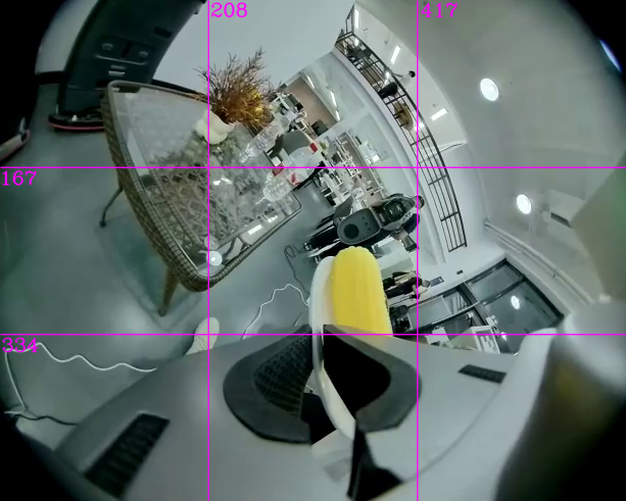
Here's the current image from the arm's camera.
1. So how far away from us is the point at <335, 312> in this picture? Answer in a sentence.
Looking through the camera, the point at <335, 312> is about 128 mm away.
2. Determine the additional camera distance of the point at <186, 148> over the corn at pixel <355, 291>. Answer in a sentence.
From the viewpoint, the point at <186, 148> is farther than the corn at pixel <355, 291> by approximately 162 mm.
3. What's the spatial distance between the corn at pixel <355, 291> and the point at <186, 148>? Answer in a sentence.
The distance from the corn at pixel <355, 291> to the point at <186, 148> is 505 mm.
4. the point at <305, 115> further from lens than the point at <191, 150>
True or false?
true
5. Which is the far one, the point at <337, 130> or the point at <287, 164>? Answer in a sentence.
Seen from the camera, of the point at <337, 130> and the point at <287, 164> the further one is the point at <337, 130>.
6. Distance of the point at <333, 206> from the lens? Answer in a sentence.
The distance between the lens and the point at <333, 206> is 4218 mm.
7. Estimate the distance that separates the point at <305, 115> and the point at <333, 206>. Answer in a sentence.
As the crow flies, the point at <305, 115> to the point at <333, 206> is 3103 mm.
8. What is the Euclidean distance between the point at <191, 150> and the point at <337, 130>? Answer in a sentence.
As the crow flies, the point at <191, 150> to the point at <337, 130> is 4512 mm.
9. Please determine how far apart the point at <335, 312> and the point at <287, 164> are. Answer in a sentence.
In the real scene, the point at <335, 312> and the point at <287, 164> are separated by 559 mm, point to point.
